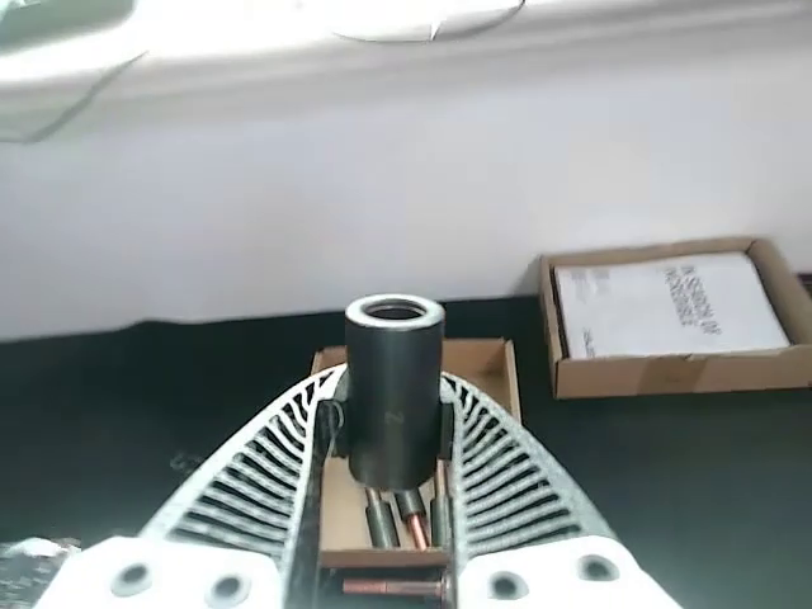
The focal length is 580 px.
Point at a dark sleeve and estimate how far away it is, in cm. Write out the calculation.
Position in the image: (395, 348)
Edges: (395, 294), (395, 491)
Apparent span = 491 - 294 = 197 px
Physical span ≈ 4.1 cm
Depth = focal length · physical span / apparent span = 580 · 4.1 / 197 = 12.1 cm
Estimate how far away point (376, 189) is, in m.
0.429
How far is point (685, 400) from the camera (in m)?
0.418
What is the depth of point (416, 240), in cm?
46.4
